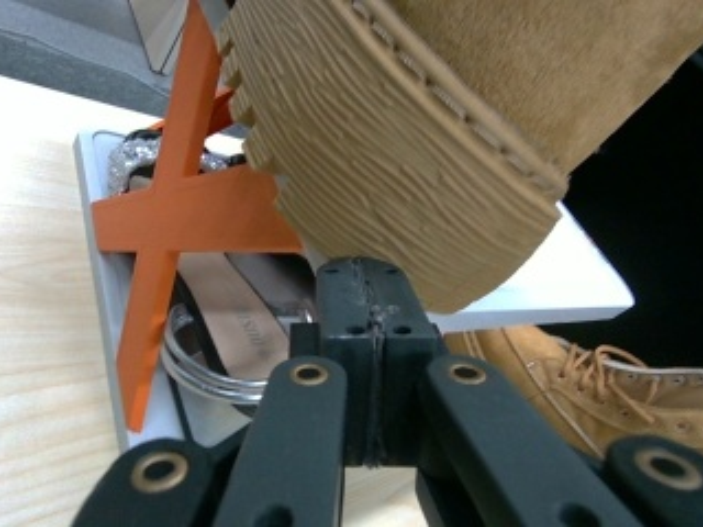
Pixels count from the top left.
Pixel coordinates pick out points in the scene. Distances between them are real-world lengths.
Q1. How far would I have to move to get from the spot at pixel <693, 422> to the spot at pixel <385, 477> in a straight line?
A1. That's roughly 224 mm.

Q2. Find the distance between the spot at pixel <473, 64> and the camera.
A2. Approximately 113 mm.

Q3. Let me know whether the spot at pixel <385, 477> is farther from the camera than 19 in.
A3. no

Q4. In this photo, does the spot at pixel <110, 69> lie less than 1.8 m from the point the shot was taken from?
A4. yes

